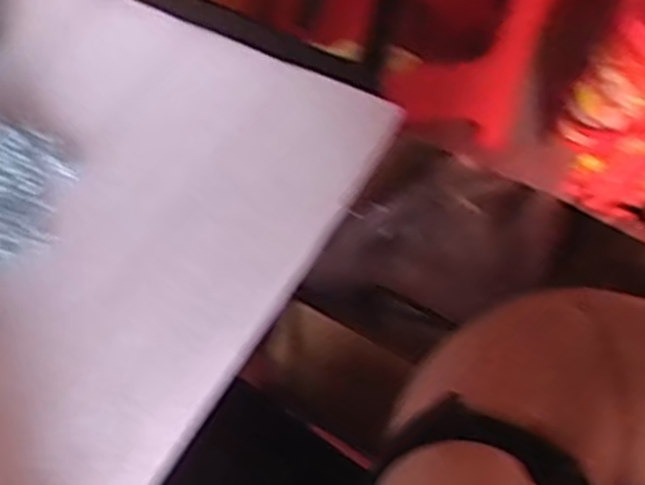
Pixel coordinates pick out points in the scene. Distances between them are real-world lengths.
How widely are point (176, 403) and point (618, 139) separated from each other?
1263 mm

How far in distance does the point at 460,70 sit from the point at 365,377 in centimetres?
92.4

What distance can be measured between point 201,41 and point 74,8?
0.091 m

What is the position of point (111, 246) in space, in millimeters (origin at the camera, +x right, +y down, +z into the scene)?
(-123, 2, 484)

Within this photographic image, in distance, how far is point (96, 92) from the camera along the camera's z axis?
0.543 meters

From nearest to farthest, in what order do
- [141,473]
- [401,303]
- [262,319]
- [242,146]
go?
[141,473] < [262,319] < [242,146] < [401,303]

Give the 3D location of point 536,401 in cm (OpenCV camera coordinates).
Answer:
(8.4, 6.4, 35.0)

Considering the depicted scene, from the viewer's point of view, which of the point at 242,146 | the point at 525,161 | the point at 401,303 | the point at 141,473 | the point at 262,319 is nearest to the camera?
the point at 141,473

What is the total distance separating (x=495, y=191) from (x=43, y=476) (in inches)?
17.59

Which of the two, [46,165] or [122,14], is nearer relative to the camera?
[46,165]

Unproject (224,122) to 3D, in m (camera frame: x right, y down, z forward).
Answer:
(-0.063, -0.077, 0.545)

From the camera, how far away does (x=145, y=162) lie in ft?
1.709

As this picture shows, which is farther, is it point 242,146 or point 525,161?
point 525,161

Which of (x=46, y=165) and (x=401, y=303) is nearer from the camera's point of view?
(x=46, y=165)

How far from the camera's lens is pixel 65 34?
1.833 ft

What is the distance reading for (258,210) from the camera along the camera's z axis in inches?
20.21

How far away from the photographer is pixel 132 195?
1.661 ft

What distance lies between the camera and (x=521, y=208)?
0.718 m

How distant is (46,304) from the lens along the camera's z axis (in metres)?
0.447

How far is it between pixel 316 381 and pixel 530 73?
995 mm

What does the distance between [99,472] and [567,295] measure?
0.230 m

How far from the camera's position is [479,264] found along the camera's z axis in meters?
0.721

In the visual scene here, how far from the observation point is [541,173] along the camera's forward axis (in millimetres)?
1646
